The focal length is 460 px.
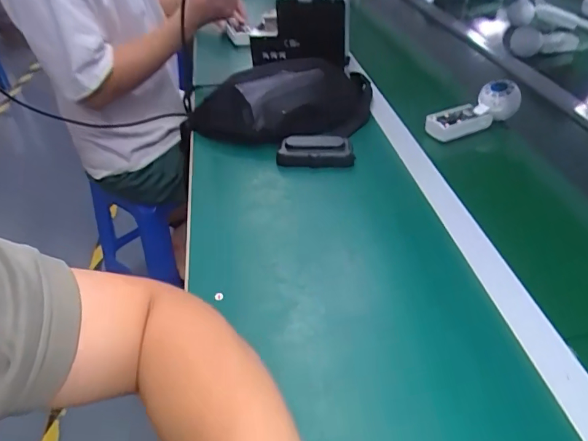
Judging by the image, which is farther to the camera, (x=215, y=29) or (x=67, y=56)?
(x=215, y=29)

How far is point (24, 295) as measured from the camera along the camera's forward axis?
26.5cm

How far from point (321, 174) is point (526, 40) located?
0.695 meters

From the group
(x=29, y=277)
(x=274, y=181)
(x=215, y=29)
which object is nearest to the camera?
(x=29, y=277)

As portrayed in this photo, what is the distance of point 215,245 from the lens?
811 millimetres

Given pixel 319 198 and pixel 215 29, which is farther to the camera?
pixel 215 29

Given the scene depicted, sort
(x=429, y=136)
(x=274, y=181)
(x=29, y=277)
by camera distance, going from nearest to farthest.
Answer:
(x=29, y=277) → (x=274, y=181) → (x=429, y=136)

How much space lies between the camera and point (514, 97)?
72.3 centimetres

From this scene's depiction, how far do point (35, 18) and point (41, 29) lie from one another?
2.7 centimetres

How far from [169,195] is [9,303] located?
0.807 meters

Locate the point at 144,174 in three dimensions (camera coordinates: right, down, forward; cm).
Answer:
(-32.6, -10.0, 101.7)

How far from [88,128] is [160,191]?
7.91 inches

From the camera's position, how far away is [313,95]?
72.5 cm

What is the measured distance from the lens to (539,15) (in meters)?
1.214

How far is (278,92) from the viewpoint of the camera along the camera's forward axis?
0.728 metres

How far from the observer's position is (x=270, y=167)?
647mm

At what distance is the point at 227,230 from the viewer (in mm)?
773

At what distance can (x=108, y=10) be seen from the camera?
804mm

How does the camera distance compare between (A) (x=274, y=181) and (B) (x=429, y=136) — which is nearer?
(A) (x=274, y=181)

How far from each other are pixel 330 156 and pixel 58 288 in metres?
0.421

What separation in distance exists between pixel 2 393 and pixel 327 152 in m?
0.468

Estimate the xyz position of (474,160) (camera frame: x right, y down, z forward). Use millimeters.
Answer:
(308, -103, 766)

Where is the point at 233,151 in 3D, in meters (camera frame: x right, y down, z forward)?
(-0.088, -0.102, 0.680)
